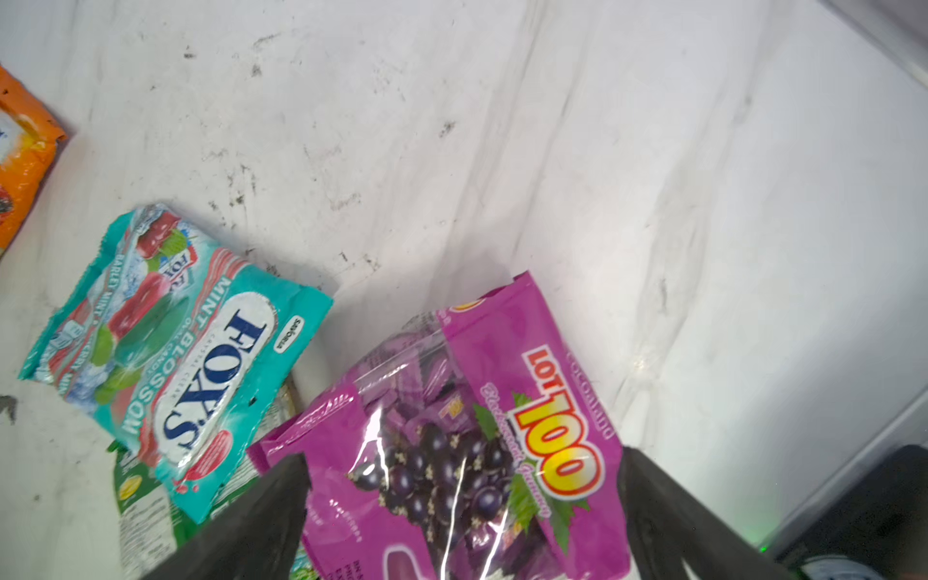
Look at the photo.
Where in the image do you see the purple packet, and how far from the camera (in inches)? column 452, row 401, 6.1 inches
